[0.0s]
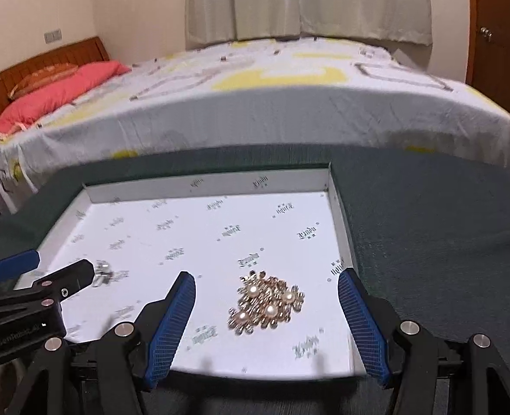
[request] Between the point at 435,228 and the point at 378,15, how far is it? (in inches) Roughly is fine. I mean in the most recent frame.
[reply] 65 inches
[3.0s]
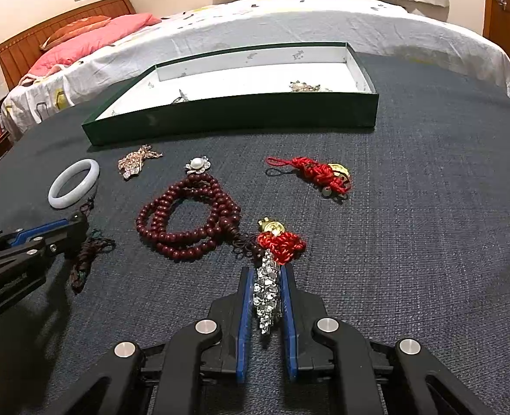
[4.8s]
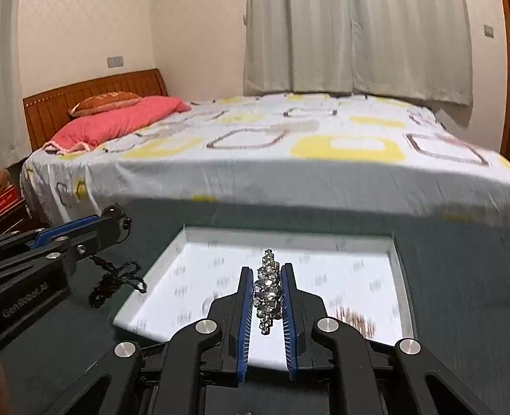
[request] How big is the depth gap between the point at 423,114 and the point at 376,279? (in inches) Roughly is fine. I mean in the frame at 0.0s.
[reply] 6 inches
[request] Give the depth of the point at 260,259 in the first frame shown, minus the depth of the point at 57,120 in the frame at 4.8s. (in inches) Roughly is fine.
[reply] -39 inches
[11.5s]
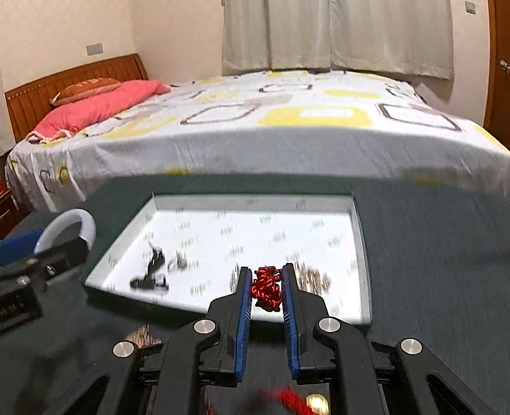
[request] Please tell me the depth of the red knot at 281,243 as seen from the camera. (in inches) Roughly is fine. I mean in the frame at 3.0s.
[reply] 6 inches
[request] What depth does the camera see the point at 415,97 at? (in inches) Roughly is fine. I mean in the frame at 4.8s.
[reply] 56 inches
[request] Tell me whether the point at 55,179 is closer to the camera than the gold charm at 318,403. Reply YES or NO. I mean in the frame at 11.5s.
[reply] NO
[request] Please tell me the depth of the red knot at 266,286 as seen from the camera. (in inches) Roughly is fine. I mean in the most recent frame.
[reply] 5 inches
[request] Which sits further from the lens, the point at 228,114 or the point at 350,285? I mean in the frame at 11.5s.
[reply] The point at 228,114
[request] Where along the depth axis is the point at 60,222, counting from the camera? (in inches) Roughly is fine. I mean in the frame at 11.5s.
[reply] 7 inches
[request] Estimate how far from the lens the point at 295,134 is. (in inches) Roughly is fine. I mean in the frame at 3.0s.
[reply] 9 inches
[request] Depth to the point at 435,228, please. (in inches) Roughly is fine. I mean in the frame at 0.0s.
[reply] 9 inches
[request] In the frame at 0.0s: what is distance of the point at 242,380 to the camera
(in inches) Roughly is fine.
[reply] 6 inches
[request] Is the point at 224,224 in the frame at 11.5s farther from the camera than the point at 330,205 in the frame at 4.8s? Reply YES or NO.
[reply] NO
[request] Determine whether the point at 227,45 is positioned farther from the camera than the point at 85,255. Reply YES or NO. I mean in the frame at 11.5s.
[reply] YES
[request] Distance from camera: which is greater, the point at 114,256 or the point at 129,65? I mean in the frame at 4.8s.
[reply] The point at 129,65
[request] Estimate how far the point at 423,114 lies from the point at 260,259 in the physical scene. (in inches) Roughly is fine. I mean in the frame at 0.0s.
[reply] 14 inches
